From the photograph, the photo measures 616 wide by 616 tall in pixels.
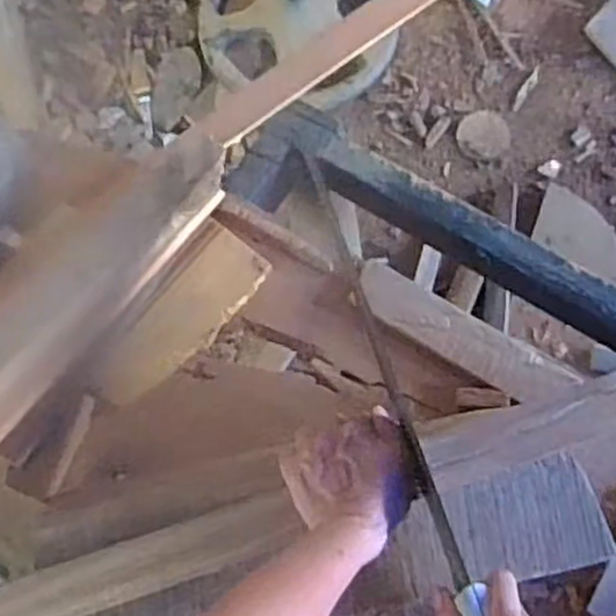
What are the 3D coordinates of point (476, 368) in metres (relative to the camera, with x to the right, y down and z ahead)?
(0.155, 0.056, 0.724)

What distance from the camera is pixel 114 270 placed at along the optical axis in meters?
0.723

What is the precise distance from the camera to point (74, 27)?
168.5 centimetres

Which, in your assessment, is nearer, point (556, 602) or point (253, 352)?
point (556, 602)

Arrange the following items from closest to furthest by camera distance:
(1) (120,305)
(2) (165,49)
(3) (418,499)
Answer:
(3) (418,499) → (1) (120,305) → (2) (165,49)

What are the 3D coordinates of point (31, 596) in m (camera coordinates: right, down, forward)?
(-0.210, 0.221, 0.624)

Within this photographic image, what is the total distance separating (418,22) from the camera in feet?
5.216

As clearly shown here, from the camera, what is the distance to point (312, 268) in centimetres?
76.4

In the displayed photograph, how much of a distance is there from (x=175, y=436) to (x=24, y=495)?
137 millimetres

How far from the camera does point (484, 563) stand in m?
0.602

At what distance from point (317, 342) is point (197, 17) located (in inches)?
43.47

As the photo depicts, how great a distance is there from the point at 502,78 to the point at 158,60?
69.4cm

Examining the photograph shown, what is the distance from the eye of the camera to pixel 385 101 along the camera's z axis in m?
1.558

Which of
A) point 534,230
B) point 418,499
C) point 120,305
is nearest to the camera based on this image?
point 418,499

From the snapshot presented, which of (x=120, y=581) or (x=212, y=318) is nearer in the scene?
(x=120, y=581)

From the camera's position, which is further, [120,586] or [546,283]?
[546,283]

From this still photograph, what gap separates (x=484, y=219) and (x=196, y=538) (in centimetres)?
40.3

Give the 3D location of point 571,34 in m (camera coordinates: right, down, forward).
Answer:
(0.519, -0.538, 1.554)

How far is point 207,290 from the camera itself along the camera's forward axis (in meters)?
0.760

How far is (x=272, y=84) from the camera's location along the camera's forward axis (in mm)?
803

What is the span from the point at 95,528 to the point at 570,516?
378mm

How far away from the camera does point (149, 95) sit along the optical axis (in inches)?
64.71

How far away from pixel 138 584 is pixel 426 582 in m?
0.221
